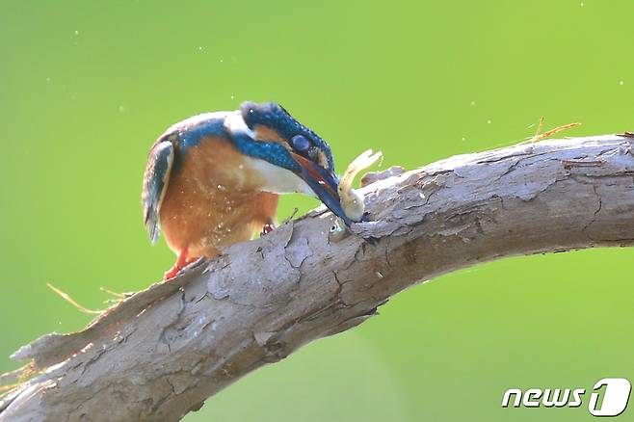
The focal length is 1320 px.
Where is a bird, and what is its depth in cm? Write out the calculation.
Location: (230, 178)
Edge pixels: (144, 213), (325, 142)
Apparent span = √((325 − 144)² + (213 − 142)²) = 194 px
Real span ≈ 9.3 cm
Depth = focal length × real span / apparent span = 1320 × 9.3 / 194 = 63.3 cm
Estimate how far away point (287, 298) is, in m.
0.509
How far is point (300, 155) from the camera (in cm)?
57.6
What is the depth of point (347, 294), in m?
0.502
